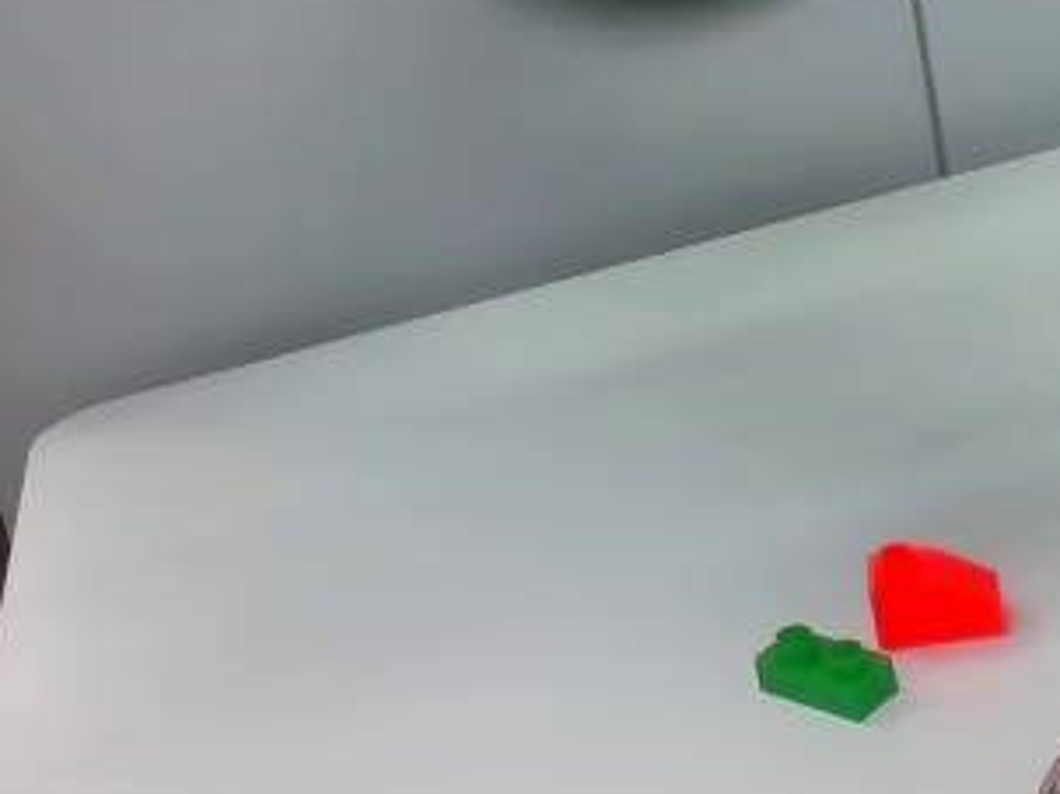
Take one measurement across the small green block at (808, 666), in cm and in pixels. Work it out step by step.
Actual size ~ 3.4 cm
Opposite edges: (763, 651), (893, 694)
Size in the image = sqrt((893 - 763)**2 + (694 - 651)**2) = 137 px
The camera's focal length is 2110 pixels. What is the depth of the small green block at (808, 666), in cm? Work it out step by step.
Depth = focal length * actual size / size in the image = 2110 * 3.4 / 137 = 52.4 cm
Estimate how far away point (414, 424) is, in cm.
72.2
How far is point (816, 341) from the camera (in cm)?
71.5
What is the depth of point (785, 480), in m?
0.628
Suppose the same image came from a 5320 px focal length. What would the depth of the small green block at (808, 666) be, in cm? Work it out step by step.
Depth = focal length * actual size / size in the image = 5320 * 3.4 / 137 = 132.0 cm
